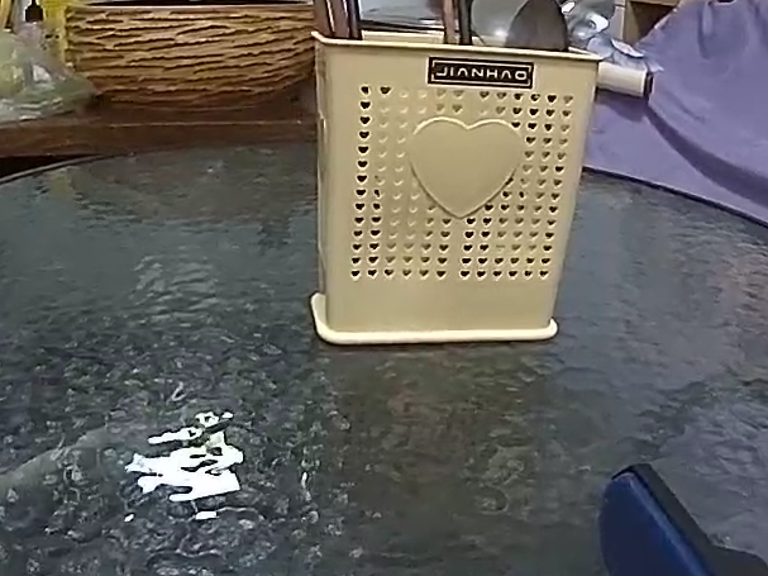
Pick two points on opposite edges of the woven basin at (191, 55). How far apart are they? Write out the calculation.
Real size ≈ 14.1 cm
Edges: (190, 0), (190, 106)
Size in pixels = 106 - 0 = 106 px
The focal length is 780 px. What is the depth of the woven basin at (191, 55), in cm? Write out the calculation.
Depth = focal length × real size / size in pixels = 780 × 14.1 / 106 = 103.8 cm
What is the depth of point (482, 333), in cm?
40.8
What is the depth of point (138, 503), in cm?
27.8
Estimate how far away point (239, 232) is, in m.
0.57
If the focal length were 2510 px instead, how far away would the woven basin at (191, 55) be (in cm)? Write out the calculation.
Depth = focal length × real size / size in pixels = 2510 × 14.1 / 106 = 333.9 cm
